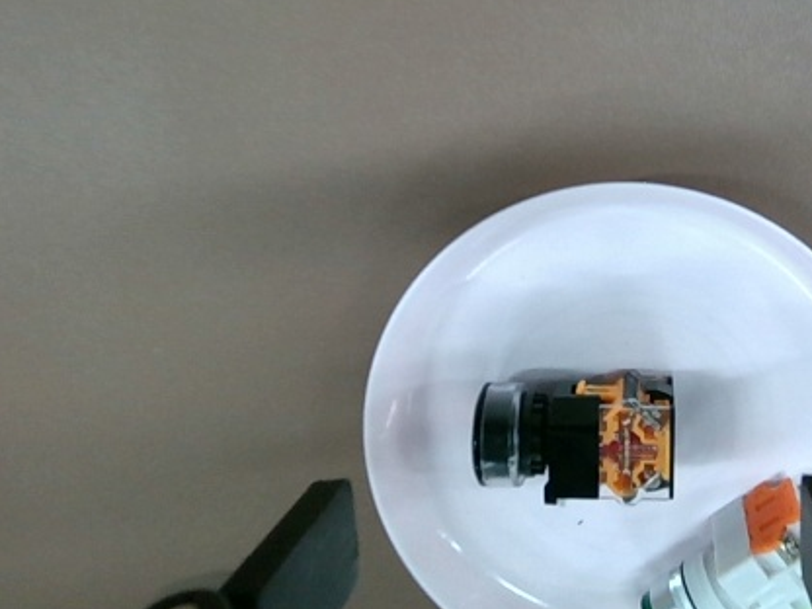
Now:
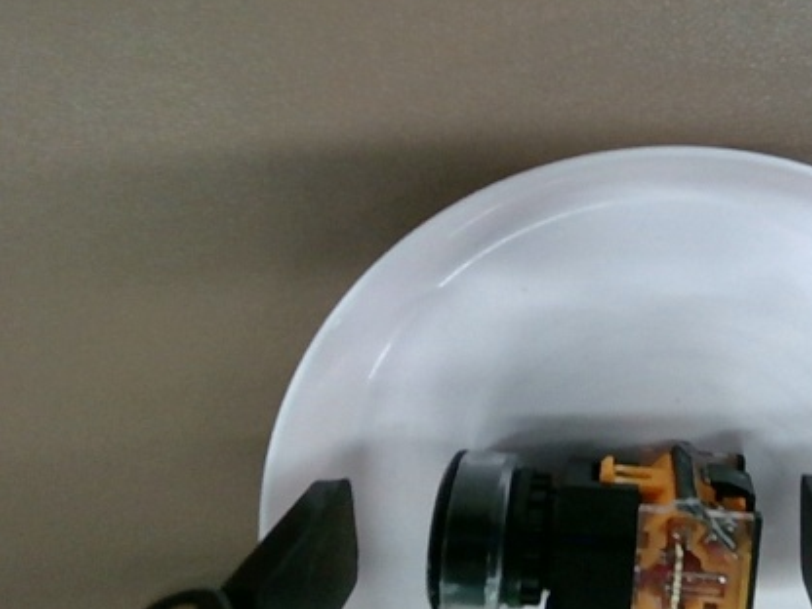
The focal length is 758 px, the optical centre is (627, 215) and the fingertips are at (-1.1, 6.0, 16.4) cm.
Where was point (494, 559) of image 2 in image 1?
[512, 445]
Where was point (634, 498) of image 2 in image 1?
[597, 402]
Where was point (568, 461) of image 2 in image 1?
[557, 384]
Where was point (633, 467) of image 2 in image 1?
[598, 385]
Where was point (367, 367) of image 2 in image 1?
[426, 331]
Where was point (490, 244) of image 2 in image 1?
[501, 248]
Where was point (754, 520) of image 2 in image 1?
[670, 408]
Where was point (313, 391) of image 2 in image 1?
[391, 349]
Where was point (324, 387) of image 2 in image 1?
[399, 346]
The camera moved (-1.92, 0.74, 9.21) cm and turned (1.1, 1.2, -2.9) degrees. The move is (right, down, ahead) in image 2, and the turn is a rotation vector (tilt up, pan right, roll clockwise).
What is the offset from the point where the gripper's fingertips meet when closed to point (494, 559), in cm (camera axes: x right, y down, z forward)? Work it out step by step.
Match in image 1: (512, 445)
Lens distortion: small
With the camera's turn undone = (512, 445) rotated by (-1.1, -1.2, 2.9) degrees = (483, 455)
Parallax in y = 455 - 559 = -104 px
Pixels from centre = 455 - 215 = 240 px
Depth = (focal length * move down - pixels from centre * move ahead) / parallax = (758 * 0.74 - 240 * 9.21) / (-104) = (560.92 - 2210.4) / (-104) = -1649.48 / (-104) = 15.9 cm
Right of the camera = (x - centre x) * depth / focal length = (494 - 627) * 15.9 / 758 = -2.8 cm
Down from the camera = (y - centre y) * depth / focal length = (559 - 215) * 15.9 / 758 = 7.2 cm
Offset = (right, down, depth) - fingertips = (-2.8, 7.2, 15.9) - (-1.1, 6.0, 16.4) = (-1.7, 1.2, -0.5) cm
Between the fingers? maybe
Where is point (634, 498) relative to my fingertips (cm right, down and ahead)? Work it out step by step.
Match in image 1: (597, 402)
Lens distortion: small
With the camera's turn undone = (597, 402) rotated by (-1.1, -1.2, 2.9) degrees = (571, 416)
Parallax in y = 416 - 498 = -82 px
Pixels from centre = 416 - 215 = 201 px
Depth = (focal length * move down - pixels from centre * move ahead) / parallax = (758 * 0.74 - 201 * 9.21) / (-82) = (560.92 - 1851.21) / (-82) = -1290.29 / (-82) = 15.7 cm
Right of the camera = (x - centre x) * depth / focal length = (634 - 627) * 15.7 / 758 = 0.1 cm
Down from the camera = (y - centre y) * depth / focal length = (498 - 215) * 15.7 / 758 = 5.9 cm
Offset = (right, down, depth) - fingertips = (0.1, 5.9, 15.7) - (-1.1, 6.0, 16.4) = (1.2, -0.1, -0.7) cm
Between the fingers? yes
